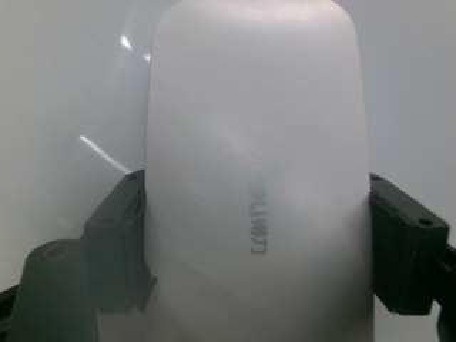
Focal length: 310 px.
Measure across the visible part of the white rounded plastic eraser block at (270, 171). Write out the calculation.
Physical size ≈ 5.9 cm
Opposite edges: (147, 171), (366, 171)
Size in the image = 366 - 147 = 219 px
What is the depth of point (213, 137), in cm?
8.2
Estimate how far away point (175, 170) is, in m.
0.081
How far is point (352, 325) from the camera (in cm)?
7.7
